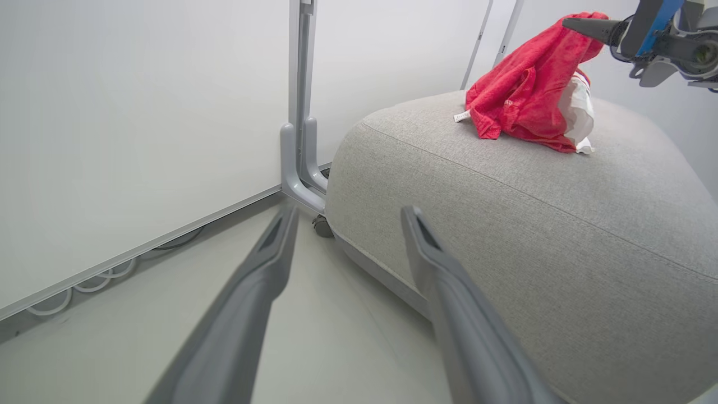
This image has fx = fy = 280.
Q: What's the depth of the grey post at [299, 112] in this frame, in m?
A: 0.686
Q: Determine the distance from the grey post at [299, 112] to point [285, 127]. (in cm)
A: 6.6
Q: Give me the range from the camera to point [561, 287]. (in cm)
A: 29.5
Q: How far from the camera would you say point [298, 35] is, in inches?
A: 22.6
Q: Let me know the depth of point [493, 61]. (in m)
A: 1.335
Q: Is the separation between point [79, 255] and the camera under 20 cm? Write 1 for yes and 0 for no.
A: 0
